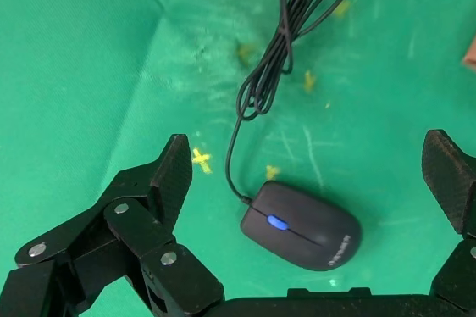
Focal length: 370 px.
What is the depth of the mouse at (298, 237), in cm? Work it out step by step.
Physical size ≈ 6.1 cm
Edge pixels: (287, 261), (317, 197)
Size in the image = √((317 - 287)² + (261 - 197)²) = 71 px
Depth = focal length · physical size / size in the image = 370 · 6.1 / 71 = 31.8 cm
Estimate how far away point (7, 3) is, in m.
0.211
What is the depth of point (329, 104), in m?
0.293
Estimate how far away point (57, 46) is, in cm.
22.5
